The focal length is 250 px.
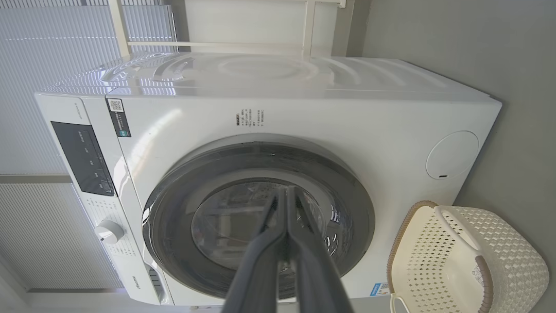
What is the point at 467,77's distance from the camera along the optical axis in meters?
0.508

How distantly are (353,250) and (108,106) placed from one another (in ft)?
1.728

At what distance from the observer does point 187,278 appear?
21.50 inches

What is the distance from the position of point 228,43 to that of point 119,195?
78.6 cm

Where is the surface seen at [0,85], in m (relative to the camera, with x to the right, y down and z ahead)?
(-1.228, -0.314, 1.045)

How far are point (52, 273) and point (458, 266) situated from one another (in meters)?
2.288

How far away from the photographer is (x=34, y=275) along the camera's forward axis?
64.88 inches

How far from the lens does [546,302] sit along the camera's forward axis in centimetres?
35.6

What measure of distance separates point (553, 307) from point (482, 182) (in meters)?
0.218

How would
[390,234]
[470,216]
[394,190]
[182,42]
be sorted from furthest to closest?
1. [182,42]
2. [390,234]
3. [394,190]
4. [470,216]

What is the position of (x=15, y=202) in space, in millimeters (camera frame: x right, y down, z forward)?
(-1464, 256, 1344)

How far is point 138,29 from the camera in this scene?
98.1 cm

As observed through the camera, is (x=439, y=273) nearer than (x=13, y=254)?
Yes

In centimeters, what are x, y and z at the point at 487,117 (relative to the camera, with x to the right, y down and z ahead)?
(36.2, -6.7, 42.3)

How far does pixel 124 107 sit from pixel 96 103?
4.5 centimetres

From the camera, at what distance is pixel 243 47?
1.047 m

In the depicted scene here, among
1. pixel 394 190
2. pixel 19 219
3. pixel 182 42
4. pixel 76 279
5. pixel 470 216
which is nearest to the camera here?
pixel 470 216

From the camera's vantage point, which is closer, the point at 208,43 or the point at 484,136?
the point at 484,136

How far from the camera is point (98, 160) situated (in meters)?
0.433

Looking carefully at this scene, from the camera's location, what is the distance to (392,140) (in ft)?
1.417

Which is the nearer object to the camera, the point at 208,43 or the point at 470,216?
the point at 470,216

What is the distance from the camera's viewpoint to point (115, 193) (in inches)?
18.49

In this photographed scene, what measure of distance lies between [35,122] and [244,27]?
108.4 cm
